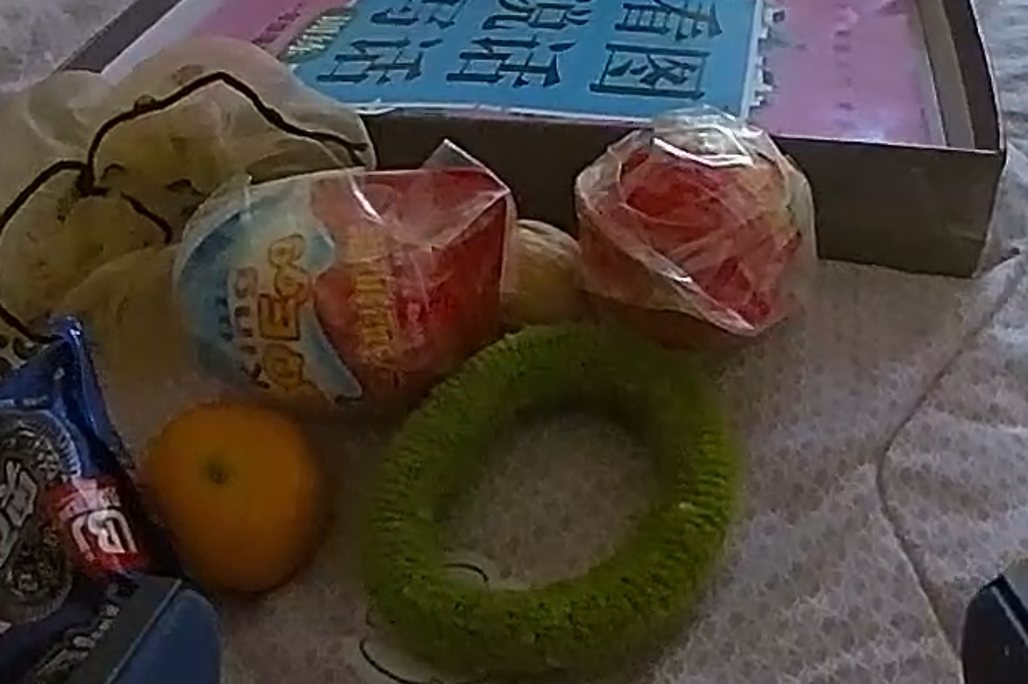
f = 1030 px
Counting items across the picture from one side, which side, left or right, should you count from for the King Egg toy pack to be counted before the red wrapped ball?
left
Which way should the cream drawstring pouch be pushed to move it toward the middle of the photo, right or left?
right
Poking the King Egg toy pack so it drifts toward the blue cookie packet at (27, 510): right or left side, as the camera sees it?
right
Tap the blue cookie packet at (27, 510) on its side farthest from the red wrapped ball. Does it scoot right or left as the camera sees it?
right
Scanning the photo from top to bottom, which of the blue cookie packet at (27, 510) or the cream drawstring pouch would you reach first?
the cream drawstring pouch
